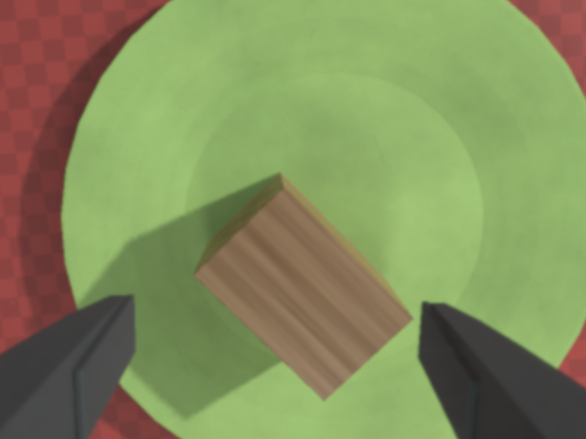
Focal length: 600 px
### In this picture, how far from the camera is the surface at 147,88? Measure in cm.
~28.2 cm

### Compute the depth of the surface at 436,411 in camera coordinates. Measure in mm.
~319 mm

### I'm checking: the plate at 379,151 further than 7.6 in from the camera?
yes

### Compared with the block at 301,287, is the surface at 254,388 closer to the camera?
no

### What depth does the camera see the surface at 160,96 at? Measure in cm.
~28.5 cm

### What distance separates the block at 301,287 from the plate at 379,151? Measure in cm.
~9.2 cm

